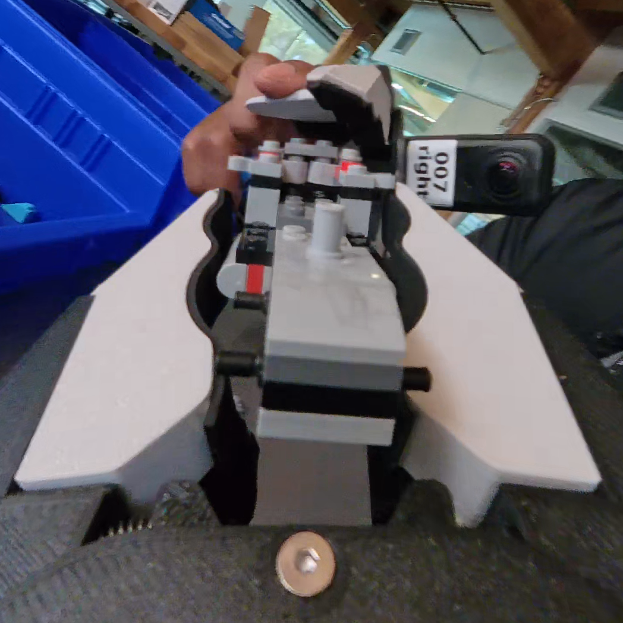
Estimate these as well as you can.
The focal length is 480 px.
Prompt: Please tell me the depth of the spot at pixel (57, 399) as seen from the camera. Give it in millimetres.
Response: roughly 75 mm

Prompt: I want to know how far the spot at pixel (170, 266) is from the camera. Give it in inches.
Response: roughly 3.9 in

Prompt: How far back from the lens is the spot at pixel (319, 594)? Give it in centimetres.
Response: roughly 5.4 cm

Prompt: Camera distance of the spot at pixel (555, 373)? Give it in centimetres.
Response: roughly 7.9 cm

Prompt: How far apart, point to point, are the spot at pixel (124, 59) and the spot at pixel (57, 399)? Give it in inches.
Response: roughly 20.7 in

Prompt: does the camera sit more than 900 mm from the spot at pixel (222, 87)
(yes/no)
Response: yes

